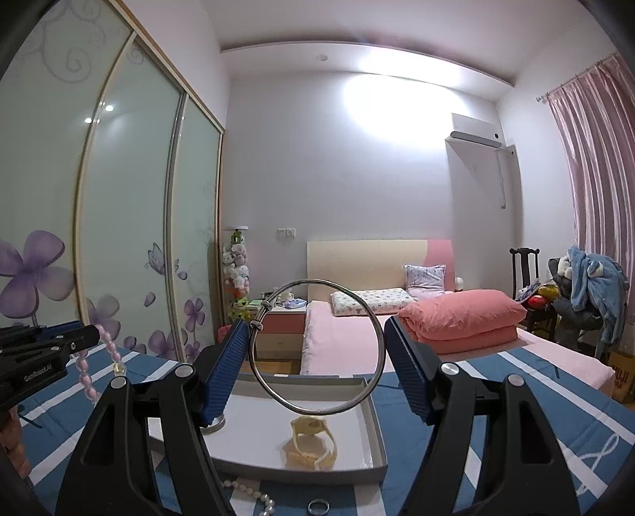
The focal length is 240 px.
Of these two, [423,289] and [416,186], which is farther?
[416,186]

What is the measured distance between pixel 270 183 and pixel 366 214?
96.1 cm

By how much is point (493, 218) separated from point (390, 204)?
131.0cm

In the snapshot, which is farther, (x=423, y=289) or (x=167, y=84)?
(x=423, y=289)

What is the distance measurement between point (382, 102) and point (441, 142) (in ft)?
2.573

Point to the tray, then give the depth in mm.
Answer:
(376,428), 247 mm

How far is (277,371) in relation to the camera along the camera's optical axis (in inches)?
69.48

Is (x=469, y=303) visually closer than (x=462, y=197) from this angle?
Yes

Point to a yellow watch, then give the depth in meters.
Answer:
(312, 440), 0.250 meters

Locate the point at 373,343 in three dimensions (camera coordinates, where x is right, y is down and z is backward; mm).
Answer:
(316, 481, -1299)

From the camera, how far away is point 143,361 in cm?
42.6

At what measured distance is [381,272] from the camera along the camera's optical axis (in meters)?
2.201

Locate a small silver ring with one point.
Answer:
(319,506)

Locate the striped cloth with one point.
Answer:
(555, 407)

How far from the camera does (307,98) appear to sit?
2237mm

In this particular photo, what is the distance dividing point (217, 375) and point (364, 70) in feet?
9.978

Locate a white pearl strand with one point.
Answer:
(265, 499)

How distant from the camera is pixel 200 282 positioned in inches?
73.66

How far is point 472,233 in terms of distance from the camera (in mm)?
2254

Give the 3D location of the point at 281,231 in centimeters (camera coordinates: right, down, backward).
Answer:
(-33.2, -24.7, -227.6)

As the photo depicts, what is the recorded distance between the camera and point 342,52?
185.6 centimetres

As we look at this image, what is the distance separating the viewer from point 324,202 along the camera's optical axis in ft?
7.434

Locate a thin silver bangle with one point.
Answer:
(376, 337)
